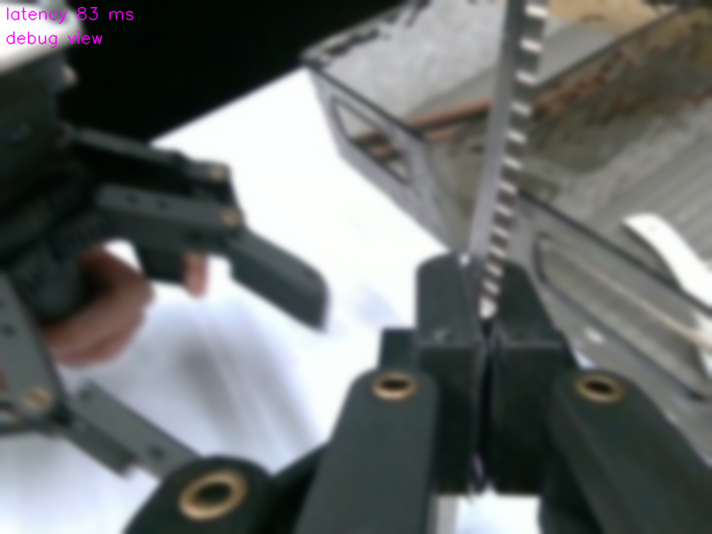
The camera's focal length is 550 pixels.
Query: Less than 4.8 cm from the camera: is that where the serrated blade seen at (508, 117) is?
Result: No
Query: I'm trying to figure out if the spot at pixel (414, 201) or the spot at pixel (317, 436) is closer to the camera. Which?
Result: The spot at pixel (317, 436)
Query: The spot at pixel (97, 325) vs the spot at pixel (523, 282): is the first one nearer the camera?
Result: No
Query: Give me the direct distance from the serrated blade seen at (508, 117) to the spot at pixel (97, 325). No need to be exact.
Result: 20 cm
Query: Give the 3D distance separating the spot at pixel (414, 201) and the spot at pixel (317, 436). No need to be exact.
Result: 14 cm
